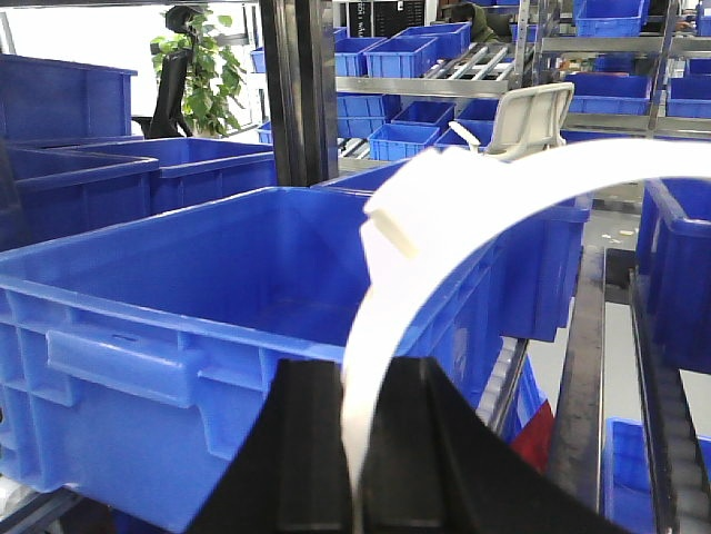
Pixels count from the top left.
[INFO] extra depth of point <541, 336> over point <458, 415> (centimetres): 57
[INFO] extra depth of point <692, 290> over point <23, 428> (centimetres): 21
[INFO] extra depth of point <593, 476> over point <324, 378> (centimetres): 34
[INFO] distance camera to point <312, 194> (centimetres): 71
